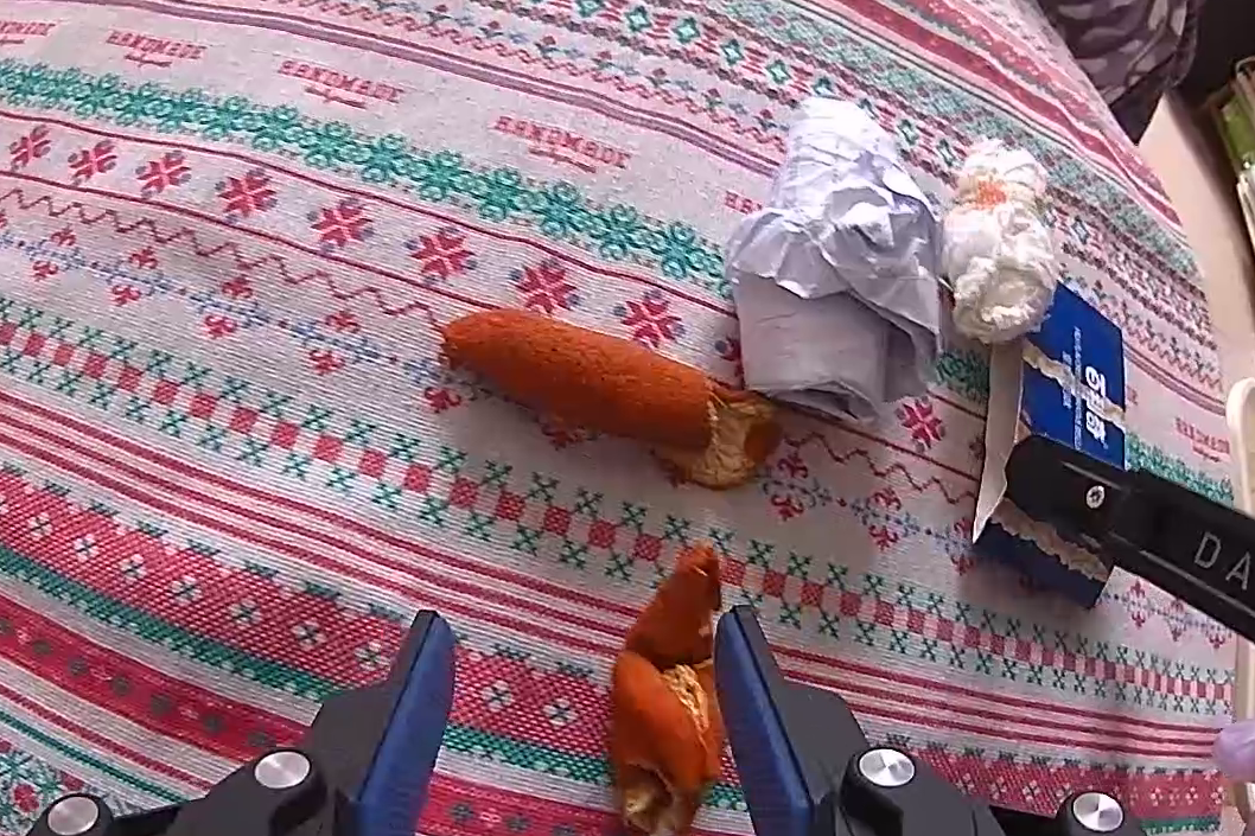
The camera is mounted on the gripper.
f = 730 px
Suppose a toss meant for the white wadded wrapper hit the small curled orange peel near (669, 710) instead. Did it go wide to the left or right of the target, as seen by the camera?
Left

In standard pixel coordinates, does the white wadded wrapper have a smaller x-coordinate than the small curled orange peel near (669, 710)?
No

